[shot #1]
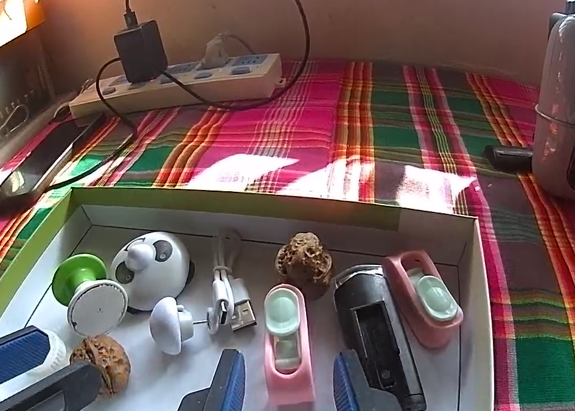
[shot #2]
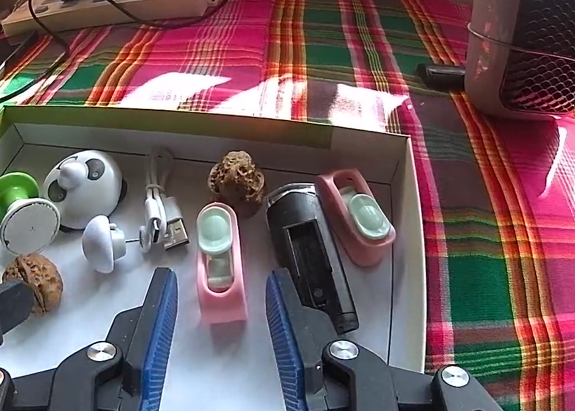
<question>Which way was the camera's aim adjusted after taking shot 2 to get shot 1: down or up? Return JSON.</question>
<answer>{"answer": "up"}</answer>
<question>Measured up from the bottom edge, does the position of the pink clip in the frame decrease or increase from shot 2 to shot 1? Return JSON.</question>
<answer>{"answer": "decrease"}</answer>
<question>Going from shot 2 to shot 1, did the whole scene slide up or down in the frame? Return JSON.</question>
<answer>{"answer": "down"}</answer>
